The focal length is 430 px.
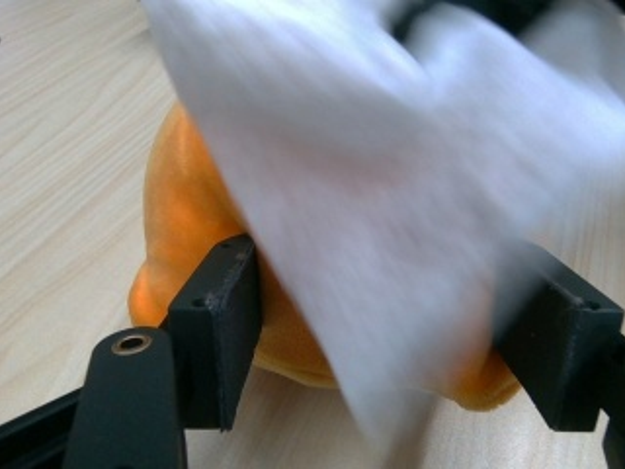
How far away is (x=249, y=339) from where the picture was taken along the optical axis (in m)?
0.087

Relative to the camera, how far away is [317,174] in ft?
0.237

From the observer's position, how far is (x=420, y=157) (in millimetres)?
83

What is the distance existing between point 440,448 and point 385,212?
10.6 centimetres

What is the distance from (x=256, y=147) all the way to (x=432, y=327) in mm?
45

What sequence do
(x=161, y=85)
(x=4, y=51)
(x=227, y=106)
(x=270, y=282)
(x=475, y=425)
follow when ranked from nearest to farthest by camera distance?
(x=227, y=106)
(x=270, y=282)
(x=475, y=425)
(x=161, y=85)
(x=4, y=51)

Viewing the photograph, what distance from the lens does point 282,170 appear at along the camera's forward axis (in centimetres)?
7.3

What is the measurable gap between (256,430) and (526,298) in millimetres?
106

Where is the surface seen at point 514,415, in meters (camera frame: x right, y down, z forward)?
(0.071, 0.063, 0.144)

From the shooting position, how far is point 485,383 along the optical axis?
0.301ft

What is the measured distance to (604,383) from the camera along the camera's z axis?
0.225 ft

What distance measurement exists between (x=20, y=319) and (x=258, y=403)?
0.110 meters

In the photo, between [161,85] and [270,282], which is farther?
[161,85]

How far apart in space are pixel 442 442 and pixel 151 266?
0.109 m

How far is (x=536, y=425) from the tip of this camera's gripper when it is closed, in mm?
89

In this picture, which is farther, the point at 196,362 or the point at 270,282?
the point at 270,282

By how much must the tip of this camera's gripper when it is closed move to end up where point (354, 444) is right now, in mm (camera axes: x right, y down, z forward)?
(-2, 64, 30)

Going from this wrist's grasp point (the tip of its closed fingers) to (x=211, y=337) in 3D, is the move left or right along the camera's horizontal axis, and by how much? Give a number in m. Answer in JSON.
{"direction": "left", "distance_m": 0.032}

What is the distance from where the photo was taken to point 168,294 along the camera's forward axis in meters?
0.110

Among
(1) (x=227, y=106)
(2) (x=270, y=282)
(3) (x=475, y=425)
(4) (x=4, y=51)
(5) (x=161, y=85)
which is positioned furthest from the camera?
(4) (x=4, y=51)

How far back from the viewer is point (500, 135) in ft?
0.269

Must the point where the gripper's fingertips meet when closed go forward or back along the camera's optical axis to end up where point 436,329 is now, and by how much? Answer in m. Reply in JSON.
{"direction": "back", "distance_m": 0.035}

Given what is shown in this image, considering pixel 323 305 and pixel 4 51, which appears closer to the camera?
pixel 323 305

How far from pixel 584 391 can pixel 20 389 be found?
0.604ft

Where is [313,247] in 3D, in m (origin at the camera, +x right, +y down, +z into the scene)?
(0.000, 0.002, 0.076)

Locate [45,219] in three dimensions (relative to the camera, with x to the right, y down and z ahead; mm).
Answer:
(-135, -7, 222)

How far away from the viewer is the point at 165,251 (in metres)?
0.104
